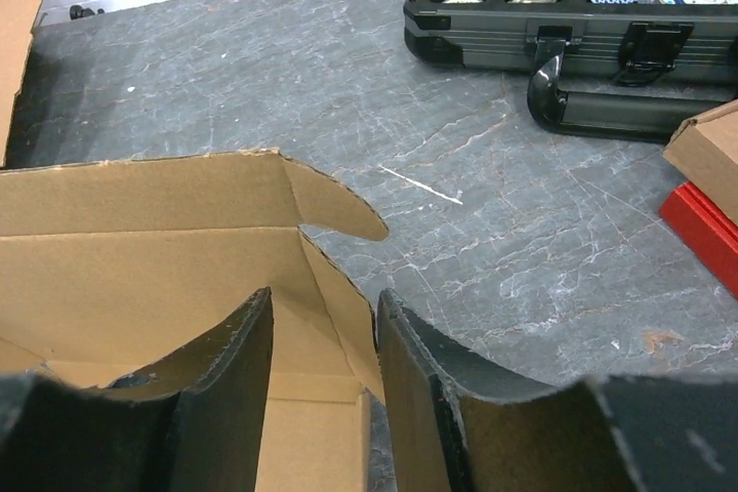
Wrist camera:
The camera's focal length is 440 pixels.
Query: In the photo, is the red block at (x=728, y=251) right or left of the box at (x=127, y=220)?
Result: right
Query: To be at the box at (x=127, y=220), must the red block at (x=728, y=251) go farther from the camera or closer to it?
Result: closer
